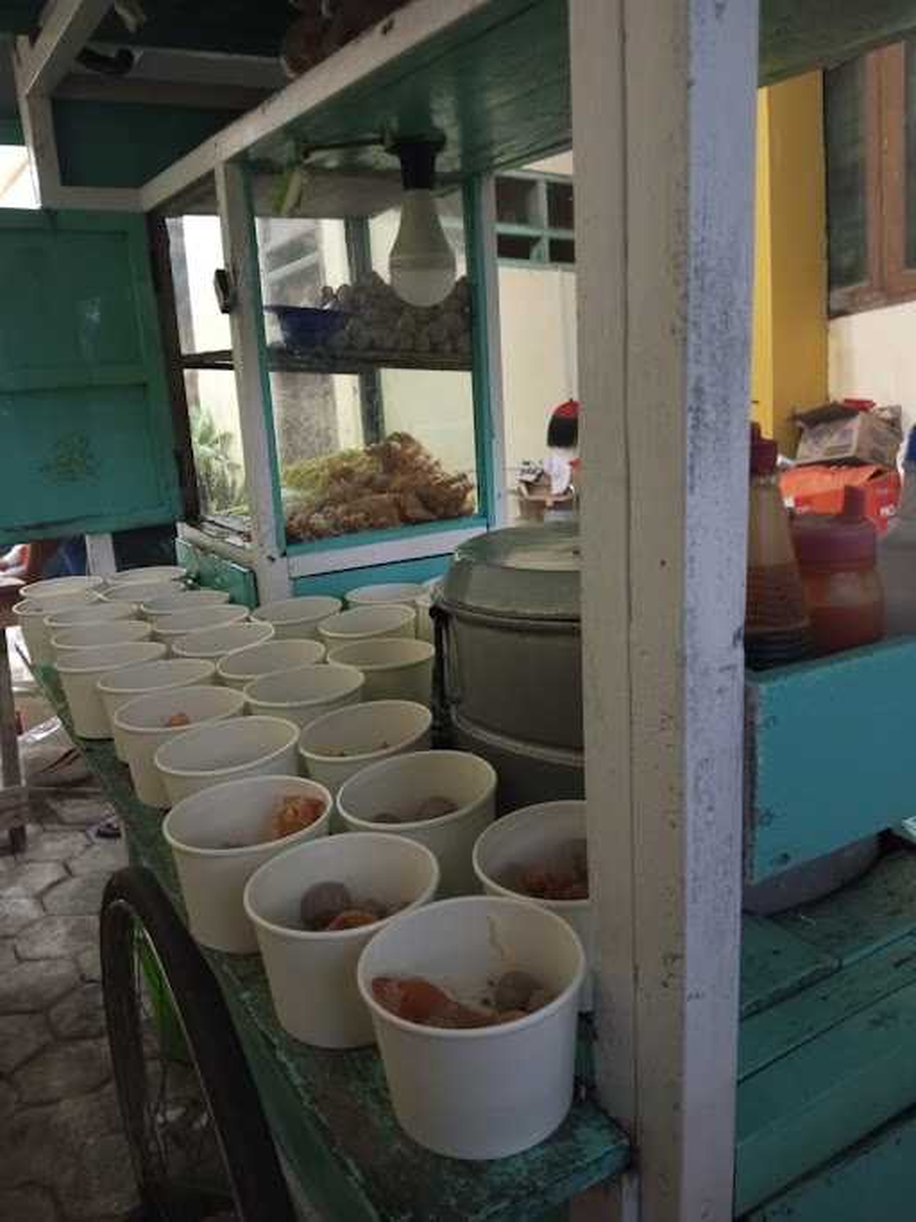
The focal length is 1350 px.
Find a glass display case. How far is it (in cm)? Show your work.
Location: (326, 380)
Opposite edges: (240, 169), (401, 559)
Size in the image = √((401 - 240)² + (559 - 169)²) = 422 px
True size ≈ 72.3 cm
Distance from the camera = focal length × true size / size in the image = 1350 × 72.3 / 422 = 231.3 cm
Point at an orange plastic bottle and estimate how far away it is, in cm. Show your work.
Location: (771, 569)
Opposite edges: (757, 424), (779, 664)
Size in the image = √((779 - 757)² + (664 - 424)²) = 241 px
True size ≈ 18.8 cm
Distance from the camera = focal length × true size / size in the image = 1350 × 18.8 / 241 = 105.3 cm
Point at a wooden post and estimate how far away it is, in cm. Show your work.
Location: (253, 380)
Opposite edges: (231, 161), (274, 598)
Size in the image = √((274 - 231)² + (598 - 161)²) = 439 px
True size ≈ 66.1 cm
Distance from the camera = focal length × true size / size in the image = 1350 × 66.1 / 439 = 203.3 cm
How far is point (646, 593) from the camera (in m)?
0.961
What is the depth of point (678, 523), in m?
0.930
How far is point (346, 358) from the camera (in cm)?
229.0
